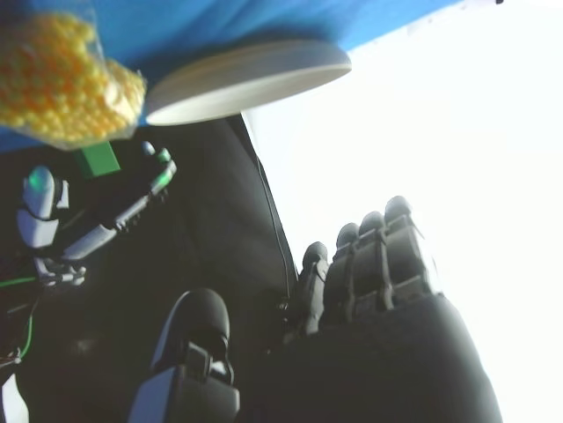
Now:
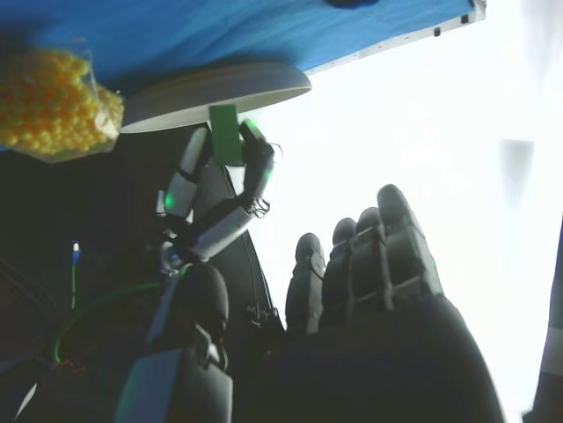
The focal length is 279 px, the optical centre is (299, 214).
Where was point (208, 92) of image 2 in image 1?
[238, 72]
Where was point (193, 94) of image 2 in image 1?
[222, 76]
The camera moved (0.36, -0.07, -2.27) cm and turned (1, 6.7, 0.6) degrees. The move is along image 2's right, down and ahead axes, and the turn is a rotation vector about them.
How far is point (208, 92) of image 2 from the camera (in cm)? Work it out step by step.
Match in image 1: (238, 72)
Lens distortion: small
Without the rotation = (238, 72) rotated by (-1, -6.7, -0.6) degrees = (202, 74)
Shift in y = 74 - 92 = -18 px
Pixels from centre = 74 - 214 = -140 px
Depth = (focal length * move down - pixels from centre * move ahead) / shift = (279 * (-0.07) - (-140) * (-2.27)) / (-18) = (-19.53 - 317.8) / (-18) = -337.33 / (-18) = 18.7 cm
